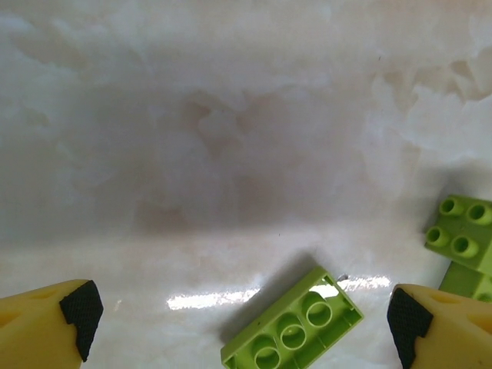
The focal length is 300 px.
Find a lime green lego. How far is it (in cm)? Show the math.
Pixel: (460, 236)
Edges: (458, 196), (458, 263)
Size in the image = 263 - 196 = 67 px
Physical size ≈ 3.3 cm
Distance from the camera = focal length × physical size / size in the image = 300 × 3.3 / 67 = 14.8 cm
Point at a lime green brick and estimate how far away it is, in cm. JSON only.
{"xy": [465, 282], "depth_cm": 15.1}
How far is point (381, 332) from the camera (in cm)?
16.1
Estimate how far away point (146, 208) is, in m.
0.14
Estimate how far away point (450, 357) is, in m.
0.07
